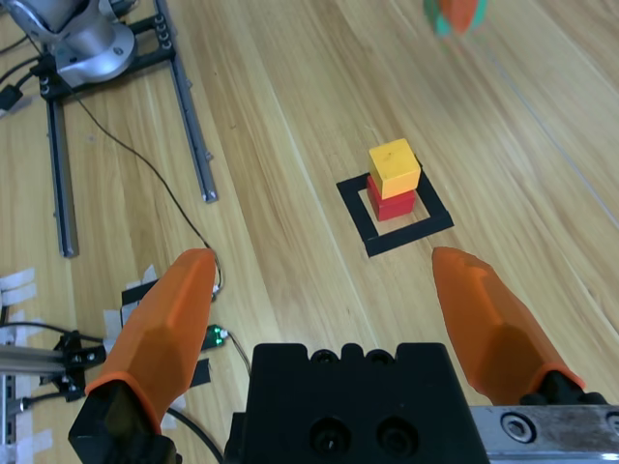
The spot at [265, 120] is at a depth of 508 mm.
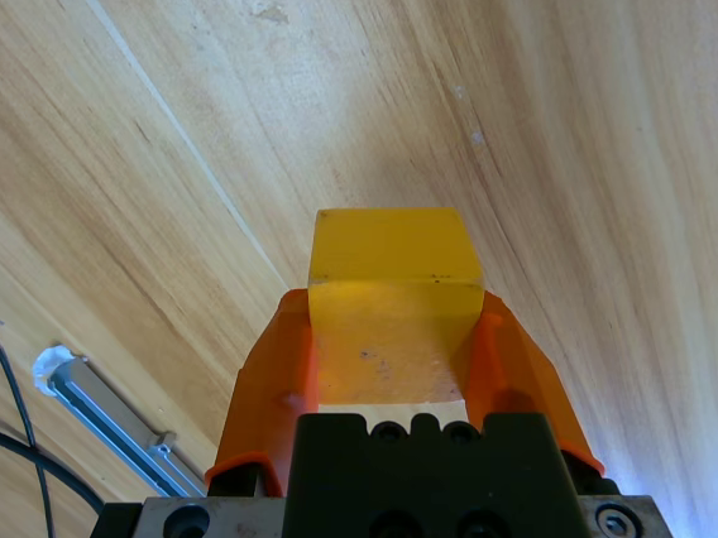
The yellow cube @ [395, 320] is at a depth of 121 mm.
